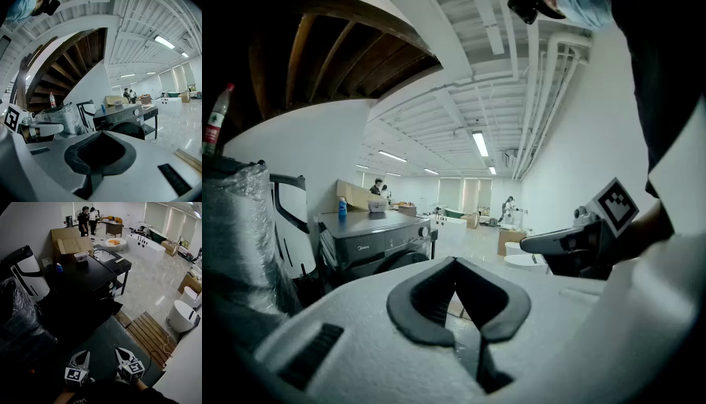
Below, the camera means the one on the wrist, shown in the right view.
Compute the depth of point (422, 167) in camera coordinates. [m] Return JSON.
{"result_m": 5.32}

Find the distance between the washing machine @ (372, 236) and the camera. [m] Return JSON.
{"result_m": 0.42}

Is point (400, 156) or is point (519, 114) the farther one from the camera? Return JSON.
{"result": "point (400, 156)"}

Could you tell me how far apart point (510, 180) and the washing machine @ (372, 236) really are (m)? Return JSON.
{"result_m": 5.44}

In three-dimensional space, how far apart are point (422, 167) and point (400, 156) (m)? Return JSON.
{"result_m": 1.11}

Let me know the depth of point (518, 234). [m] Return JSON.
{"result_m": 2.61}

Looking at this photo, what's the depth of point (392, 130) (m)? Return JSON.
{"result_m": 2.60}

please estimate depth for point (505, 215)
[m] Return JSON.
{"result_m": 4.90}

